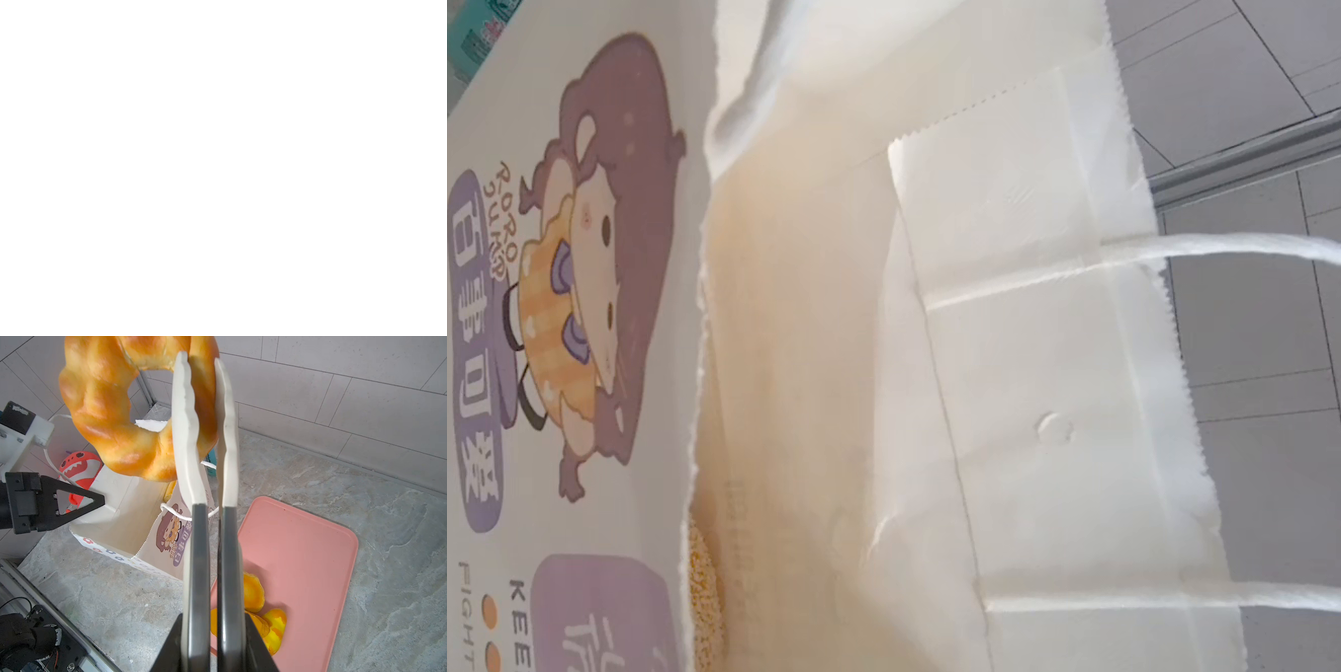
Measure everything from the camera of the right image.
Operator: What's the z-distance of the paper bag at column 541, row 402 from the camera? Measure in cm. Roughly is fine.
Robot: 13 centimeters, roughly.
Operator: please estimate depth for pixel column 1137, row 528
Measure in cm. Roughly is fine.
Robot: I'd estimate 20 centimeters.
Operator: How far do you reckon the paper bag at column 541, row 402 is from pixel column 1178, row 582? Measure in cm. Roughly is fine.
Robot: About 16 centimeters apart.
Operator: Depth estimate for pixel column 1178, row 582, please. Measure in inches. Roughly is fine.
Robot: It's about 8 inches away.
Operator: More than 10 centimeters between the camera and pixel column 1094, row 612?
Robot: yes
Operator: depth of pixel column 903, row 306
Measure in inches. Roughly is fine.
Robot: Looks like 9 inches.
